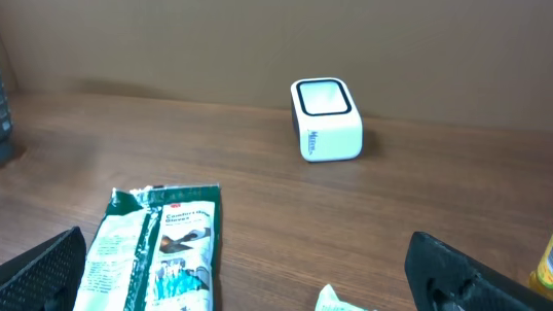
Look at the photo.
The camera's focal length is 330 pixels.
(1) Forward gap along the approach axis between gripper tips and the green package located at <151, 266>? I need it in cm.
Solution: Around 15.3 cm.
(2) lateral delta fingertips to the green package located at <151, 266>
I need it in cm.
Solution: Left 8.8 cm.
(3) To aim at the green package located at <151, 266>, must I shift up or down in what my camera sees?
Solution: Down.
